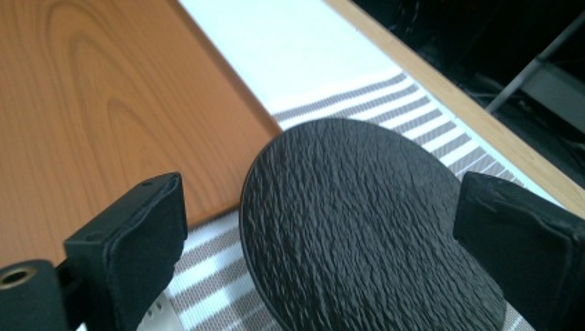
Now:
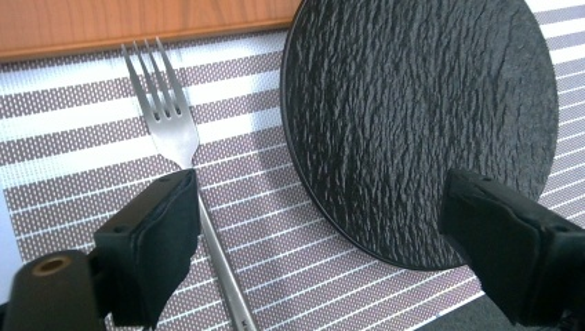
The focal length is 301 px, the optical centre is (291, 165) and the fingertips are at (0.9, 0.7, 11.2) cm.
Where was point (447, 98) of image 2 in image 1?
[385, 216]
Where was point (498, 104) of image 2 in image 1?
[426, 206]
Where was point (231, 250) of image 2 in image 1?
out of view
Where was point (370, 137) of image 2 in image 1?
[336, 270]
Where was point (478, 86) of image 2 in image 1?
[403, 198]
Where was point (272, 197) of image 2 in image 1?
out of view
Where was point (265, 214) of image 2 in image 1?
out of view
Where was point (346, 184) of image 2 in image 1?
[331, 321]
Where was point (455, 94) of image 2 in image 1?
[390, 210]
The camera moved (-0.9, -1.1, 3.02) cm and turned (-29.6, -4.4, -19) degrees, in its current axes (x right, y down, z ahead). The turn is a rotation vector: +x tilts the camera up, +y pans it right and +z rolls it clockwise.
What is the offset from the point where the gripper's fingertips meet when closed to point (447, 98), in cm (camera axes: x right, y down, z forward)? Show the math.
In image 1: (385, 216)
Lens distortion: small
Without the rotation = (385, 216) rotated by (29.6, 4.4, 19) degrees = (417, 92)
Disparity in x = 417 - 447 = -30 px
Pixels from centre = 417 - 291 = 126 px
Depth = (focal length * move right - pixels from centre * move ahead) / disparity = (301 * (-0.9) - 126 * 3.02) / (-30) = (-270.9 - 380.52) / (-30) = -651.42 / (-30) = 21.7 cm
Right of the camera = (x - centre x) * depth / focal length = (447 - 291) * 21.7 / 301 = 11.2 cm
Down from the camera = (y - centre y) * depth / focal length = (98 - 165) * 21.7 / 301 = -4.8 cm
Offset = (right, down, depth) - fingertips = (11.2, -4.8, 21.7) - (0.9, 0.7, 11.2) = (10.3, -5.5, 10.5) cm
Between the fingers? no
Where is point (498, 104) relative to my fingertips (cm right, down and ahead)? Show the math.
In image 1: (426, 206)
Lens distortion: small
Without the rotation = (426, 206) rotated by (29.6, 4.4, 19) degrees = (463, 97)
Disparity in x = 463 - 498 = -35 px
Pixels from centre = 463 - 291 = 172 px
Depth = (focal length * move right - pixels from centre * move ahead) / disparity = (301 * (-0.9) - 172 * 3.02) / (-35) = (-270.9 - 519.44) / (-35) = -790.34 / (-35) = 22.6 cm
Right of the camera: about 15.7 cm
Down from the camera: about -4.7 cm
Offset = (right, down, depth) - fingertips = (15.7, -4.7, 22.6) - (0.9, 0.7, 11.2) = (14.8, -5.4, 11.4) cm
Between the fingers? no
